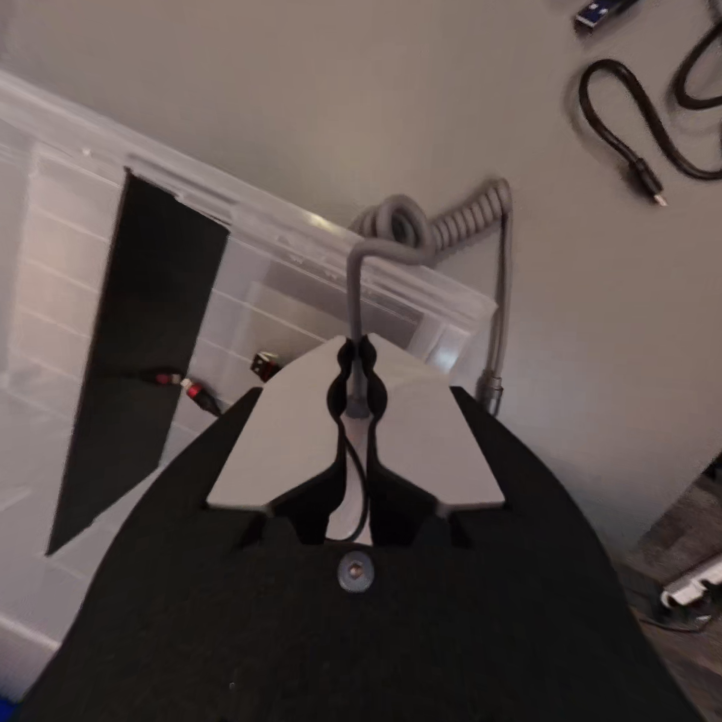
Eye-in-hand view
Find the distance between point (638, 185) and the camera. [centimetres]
16.0cm.
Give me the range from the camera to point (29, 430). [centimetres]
The depth is 21.3cm.
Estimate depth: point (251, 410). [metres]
Depth: 0.086m.
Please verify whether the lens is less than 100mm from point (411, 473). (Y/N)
Y
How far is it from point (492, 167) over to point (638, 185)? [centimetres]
Looks like 7.6cm.
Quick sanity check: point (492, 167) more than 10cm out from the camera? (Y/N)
Y
